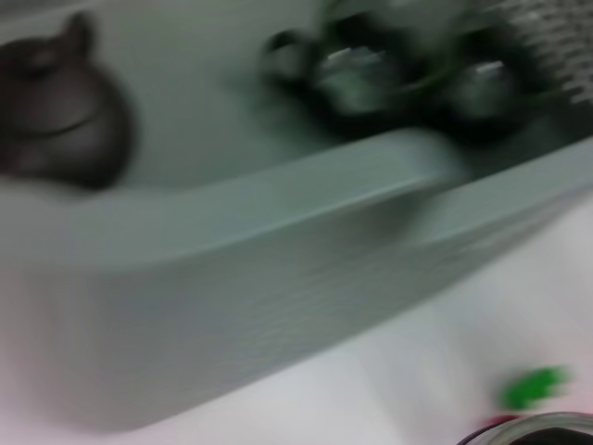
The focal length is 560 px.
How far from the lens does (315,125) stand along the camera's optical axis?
32.9 centimetres

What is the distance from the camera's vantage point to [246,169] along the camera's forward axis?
30.4 cm

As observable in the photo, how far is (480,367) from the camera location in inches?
11.19

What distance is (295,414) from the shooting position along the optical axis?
0.822 feet

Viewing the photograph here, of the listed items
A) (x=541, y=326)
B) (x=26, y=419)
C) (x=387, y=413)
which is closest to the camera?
(x=26, y=419)

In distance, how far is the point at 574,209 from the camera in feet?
1.15

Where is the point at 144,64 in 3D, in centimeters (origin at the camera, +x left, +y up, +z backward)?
(8.3, 9.1, -32.1)

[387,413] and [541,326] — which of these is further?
[541,326]

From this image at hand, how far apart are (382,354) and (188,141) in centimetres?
15.0

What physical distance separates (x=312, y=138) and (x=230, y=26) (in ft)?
0.30

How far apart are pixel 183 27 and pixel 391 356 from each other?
0.22 meters

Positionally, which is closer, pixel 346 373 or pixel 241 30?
pixel 346 373

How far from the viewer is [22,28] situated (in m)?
0.31

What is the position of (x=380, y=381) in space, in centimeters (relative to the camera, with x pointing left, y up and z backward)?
(-4.2, -7.3, -26.7)

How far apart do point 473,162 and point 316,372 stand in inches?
6.19

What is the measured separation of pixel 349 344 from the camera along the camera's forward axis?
271 millimetres

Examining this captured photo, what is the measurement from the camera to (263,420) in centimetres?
24.6

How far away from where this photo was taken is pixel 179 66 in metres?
0.33

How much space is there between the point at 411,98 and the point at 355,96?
3.2cm

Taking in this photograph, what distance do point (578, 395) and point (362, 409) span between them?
0.12 m

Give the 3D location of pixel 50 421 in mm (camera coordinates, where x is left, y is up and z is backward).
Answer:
(95, -77, -225)

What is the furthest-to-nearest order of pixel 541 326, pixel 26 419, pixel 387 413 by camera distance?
pixel 541 326, pixel 387 413, pixel 26 419
